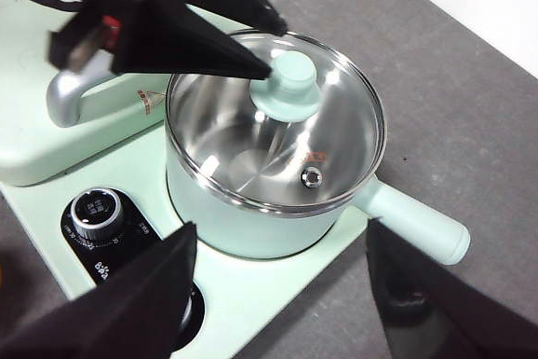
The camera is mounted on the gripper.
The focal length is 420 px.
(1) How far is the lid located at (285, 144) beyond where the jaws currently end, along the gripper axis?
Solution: 19.2 centimeters
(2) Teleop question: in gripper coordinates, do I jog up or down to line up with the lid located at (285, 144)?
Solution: down
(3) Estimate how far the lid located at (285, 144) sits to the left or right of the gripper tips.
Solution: right 0.3 centimeters
